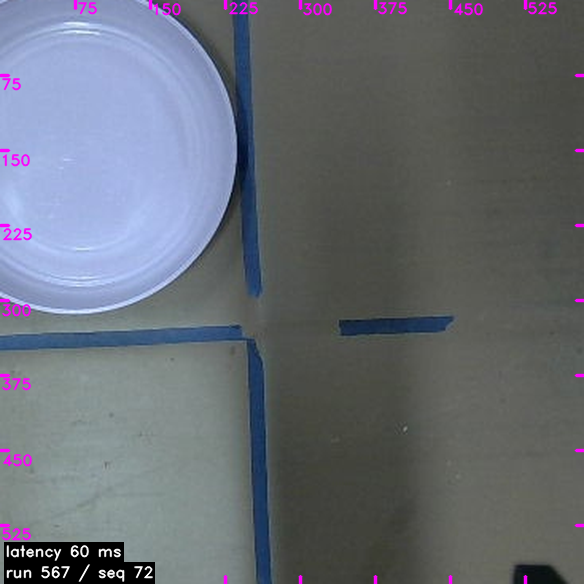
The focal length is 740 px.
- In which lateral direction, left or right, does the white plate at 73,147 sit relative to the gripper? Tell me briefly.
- I'd say left.
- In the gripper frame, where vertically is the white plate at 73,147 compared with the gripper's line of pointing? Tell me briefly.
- Estimate: 128 mm up.
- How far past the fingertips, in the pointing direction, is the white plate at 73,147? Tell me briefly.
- Approximately 323 mm.
